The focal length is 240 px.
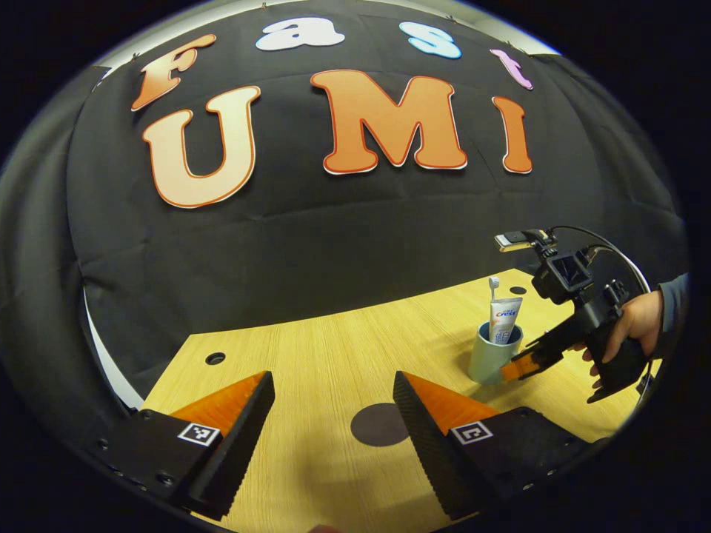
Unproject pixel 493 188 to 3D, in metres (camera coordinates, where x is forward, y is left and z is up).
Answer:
(0.644, -0.459, 0.288)

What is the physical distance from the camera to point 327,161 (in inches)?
20.00

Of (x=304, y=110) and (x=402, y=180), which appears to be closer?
(x=304, y=110)

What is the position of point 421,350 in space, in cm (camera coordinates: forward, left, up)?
(49.8, -15.4, -21.6)

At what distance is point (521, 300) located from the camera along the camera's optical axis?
0.984 ft

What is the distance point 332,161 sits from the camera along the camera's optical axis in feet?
1.68

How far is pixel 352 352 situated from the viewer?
1.687ft

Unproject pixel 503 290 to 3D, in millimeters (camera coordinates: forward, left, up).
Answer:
(720, -526, -93)

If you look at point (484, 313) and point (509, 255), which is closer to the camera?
point (484, 313)

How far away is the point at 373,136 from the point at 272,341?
0.65m

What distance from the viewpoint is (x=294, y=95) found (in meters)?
0.42

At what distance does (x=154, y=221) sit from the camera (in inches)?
17.70

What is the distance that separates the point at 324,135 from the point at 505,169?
23.64 inches

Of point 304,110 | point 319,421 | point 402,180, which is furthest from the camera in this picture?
point 402,180

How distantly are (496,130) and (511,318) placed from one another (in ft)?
2.20

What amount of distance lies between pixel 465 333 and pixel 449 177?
47.8 cm

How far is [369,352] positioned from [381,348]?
3.2cm

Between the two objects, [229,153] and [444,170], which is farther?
[444,170]

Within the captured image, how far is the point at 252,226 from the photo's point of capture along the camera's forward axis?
53.1cm

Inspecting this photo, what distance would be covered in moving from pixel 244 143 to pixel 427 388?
606mm

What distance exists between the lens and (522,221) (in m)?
0.73

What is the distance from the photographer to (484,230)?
0.70 m

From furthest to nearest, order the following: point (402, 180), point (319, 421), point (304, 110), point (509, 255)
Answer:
point (509, 255) → point (402, 180) → point (304, 110) → point (319, 421)
